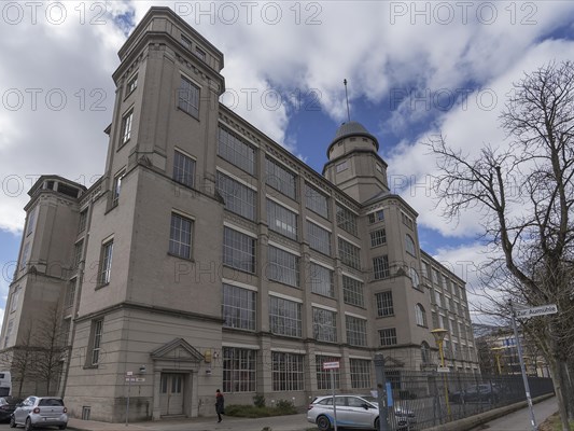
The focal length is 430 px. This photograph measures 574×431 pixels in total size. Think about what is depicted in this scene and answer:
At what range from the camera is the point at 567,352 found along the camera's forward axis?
54.5 ft

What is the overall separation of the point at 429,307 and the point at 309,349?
21.9 m

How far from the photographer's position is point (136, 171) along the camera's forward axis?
976 inches

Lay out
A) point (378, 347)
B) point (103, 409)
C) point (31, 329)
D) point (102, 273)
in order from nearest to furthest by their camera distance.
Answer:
1. point (103, 409)
2. point (102, 273)
3. point (31, 329)
4. point (378, 347)

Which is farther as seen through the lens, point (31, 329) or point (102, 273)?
point (31, 329)

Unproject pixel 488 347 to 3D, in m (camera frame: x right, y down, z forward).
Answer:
(30.79, 20.18, 66.70)

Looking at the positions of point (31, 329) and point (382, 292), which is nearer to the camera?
point (31, 329)

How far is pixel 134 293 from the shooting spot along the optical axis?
22.1 meters

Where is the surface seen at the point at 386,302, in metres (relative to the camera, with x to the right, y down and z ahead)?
(10.87, 9.52, 47.68)

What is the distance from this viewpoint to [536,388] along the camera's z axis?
40.9 m

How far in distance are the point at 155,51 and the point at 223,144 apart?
851 cm

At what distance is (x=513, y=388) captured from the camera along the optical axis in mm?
28842

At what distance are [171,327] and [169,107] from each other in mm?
13916

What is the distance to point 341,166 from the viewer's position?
2261 inches

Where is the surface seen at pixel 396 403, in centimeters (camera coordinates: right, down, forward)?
(329, 563, 1301)

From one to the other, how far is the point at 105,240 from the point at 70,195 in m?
22.0

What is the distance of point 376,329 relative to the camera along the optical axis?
47.2 meters

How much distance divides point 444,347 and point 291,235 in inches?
1457

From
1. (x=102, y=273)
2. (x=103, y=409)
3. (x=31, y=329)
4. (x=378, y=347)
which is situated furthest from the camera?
(x=378, y=347)

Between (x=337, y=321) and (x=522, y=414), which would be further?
(x=337, y=321)

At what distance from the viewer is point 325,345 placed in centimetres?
3844

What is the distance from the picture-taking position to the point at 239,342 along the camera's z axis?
2969 centimetres

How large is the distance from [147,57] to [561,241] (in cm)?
2561
